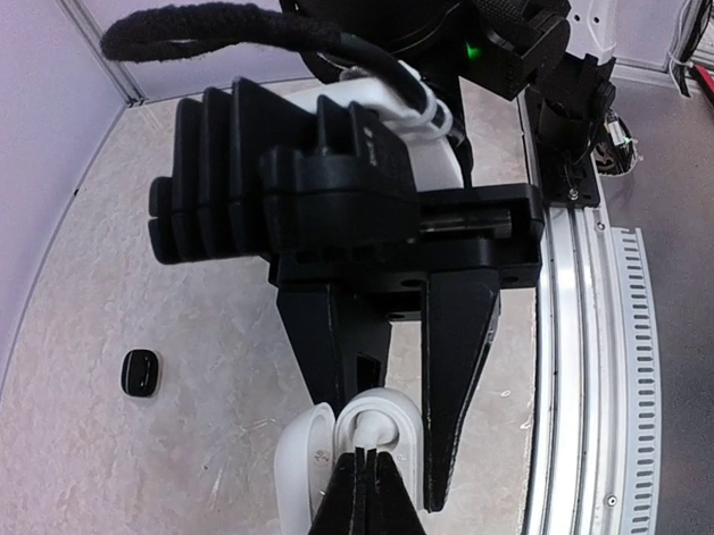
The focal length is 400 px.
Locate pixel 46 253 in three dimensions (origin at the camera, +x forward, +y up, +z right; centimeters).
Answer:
(53.6, 2.4, -52.4)

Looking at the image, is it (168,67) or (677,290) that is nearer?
(677,290)

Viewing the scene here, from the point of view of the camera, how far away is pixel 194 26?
0.052 m

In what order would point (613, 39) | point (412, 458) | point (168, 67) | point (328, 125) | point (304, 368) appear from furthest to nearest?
point (168, 67) > point (613, 39) > point (304, 368) > point (412, 458) > point (328, 125)

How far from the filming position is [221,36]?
0.178ft

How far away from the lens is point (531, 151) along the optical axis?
1.456ft

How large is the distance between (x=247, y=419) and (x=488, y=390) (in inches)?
8.90

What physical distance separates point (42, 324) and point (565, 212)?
2.327 ft

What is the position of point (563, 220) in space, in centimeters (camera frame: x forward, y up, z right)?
(39.0, 5.0, 22.1)

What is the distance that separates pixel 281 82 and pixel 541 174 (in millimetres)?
427

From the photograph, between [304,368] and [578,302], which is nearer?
[304,368]

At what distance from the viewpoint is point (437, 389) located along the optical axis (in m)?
0.107

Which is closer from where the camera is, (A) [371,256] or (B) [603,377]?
(A) [371,256]

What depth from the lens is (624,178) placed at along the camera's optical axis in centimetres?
39.8

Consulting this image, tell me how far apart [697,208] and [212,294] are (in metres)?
0.588

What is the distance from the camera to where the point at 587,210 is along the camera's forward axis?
387 mm

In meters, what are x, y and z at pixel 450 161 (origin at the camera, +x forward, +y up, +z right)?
(0.108, 0.030, 0.026)

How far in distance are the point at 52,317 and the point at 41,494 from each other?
253 mm

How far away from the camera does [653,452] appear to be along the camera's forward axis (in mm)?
268

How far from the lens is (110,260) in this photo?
0.485 meters

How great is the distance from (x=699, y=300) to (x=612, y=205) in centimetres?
14.8

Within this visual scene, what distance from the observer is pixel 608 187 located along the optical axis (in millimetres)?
397

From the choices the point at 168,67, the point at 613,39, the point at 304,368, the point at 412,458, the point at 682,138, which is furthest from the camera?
the point at 168,67
